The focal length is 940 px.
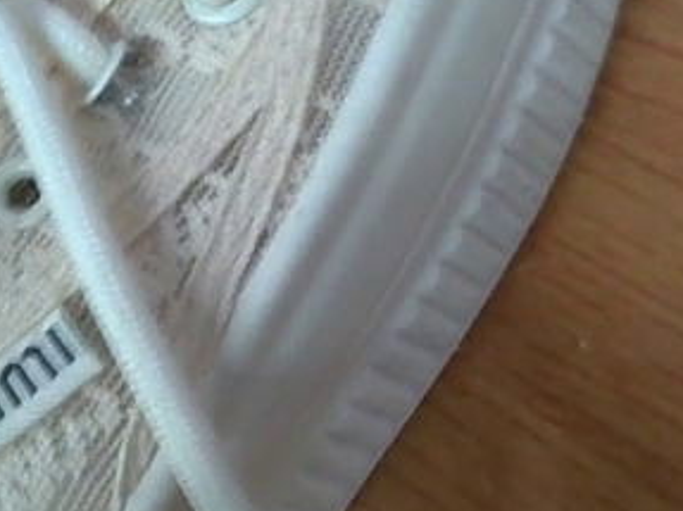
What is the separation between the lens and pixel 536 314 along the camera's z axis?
125 millimetres

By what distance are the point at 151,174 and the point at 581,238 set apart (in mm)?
59

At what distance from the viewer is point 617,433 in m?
0.118

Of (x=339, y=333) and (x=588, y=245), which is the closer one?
(x=339, y=333)

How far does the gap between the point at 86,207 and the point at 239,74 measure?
21mm

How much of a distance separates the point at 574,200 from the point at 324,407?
1.76 inches

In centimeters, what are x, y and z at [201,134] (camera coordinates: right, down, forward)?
(-1.5, -1.2, 9.6)

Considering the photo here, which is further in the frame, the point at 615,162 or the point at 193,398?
the point at 615,162

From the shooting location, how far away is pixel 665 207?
12.2 cm

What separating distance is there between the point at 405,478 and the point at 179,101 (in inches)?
2.38

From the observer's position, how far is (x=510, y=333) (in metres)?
0.126

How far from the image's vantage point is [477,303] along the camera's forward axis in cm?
12.3

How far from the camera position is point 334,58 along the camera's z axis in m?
0.095

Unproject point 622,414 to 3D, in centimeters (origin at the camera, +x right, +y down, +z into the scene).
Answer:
(3.5, 2.0, 11.8)

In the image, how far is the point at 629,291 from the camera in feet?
0.398

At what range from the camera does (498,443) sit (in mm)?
123

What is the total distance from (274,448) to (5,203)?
0.040 meters

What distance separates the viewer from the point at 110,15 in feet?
0.334

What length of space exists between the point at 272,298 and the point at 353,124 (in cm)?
1.9

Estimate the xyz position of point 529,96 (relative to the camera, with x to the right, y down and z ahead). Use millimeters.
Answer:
(22, -18, 111)
